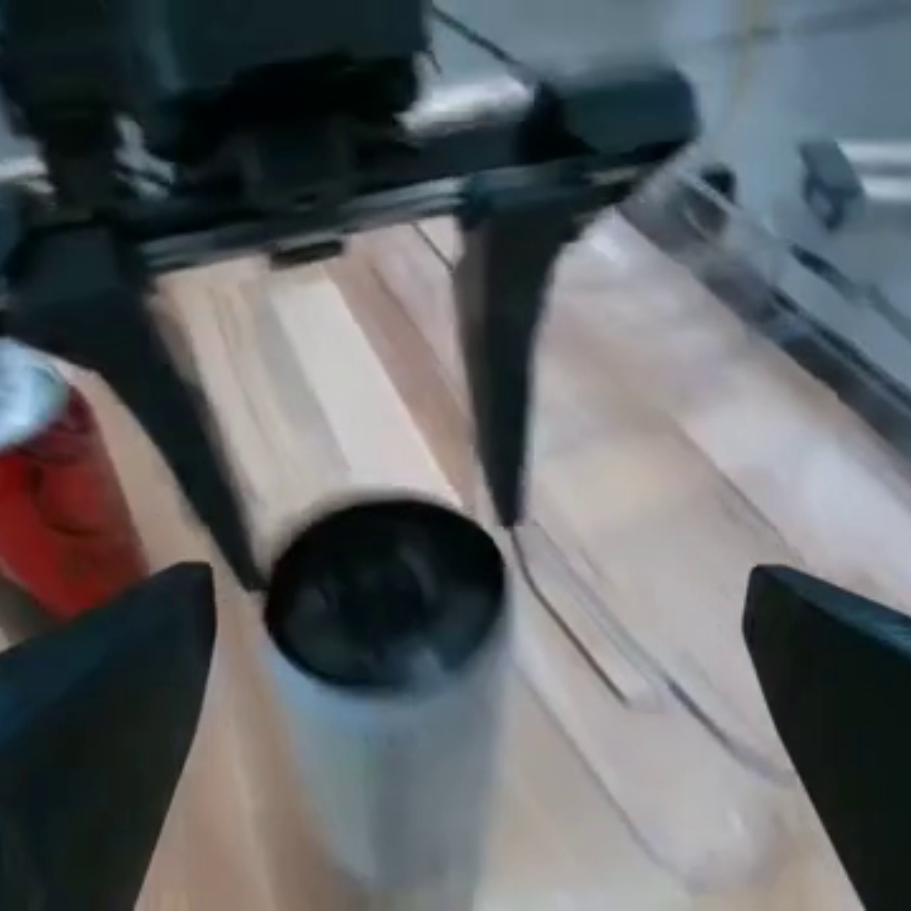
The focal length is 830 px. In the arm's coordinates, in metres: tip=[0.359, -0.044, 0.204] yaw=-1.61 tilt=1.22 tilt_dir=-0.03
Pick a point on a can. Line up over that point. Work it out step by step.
Can: at (390, 621)
Going straight down, the gripper lands: below the image
Offset right in the image ≈ -0.017 m
Offset up in the image ≈ 0.043 m
Image right, in the arm's axes = (cos(yaw), sin(yaw)) = (cos(-1.61), sin(-1.61)) = (-0.039, -0.999)
Image up, in the arm's axes = (-sin(yaw), cos(yaw)) = (0.999, -0.039)
Move = offset right × image right + offset up × image up = -0.017 × (-0.039, -0.999) + 0.043 × (0.999, -0.039) = (0.044, 0.015) m
Target = tip + move = (0.359, -0.044) + (0.044, 0.015) = (0.403, -0.029) m
Distance to move = √(0.044² + 0.015²) = 0.046 m
Lined up before the move (within 0.02 m)? 0.046 ≥ 0.02, so no
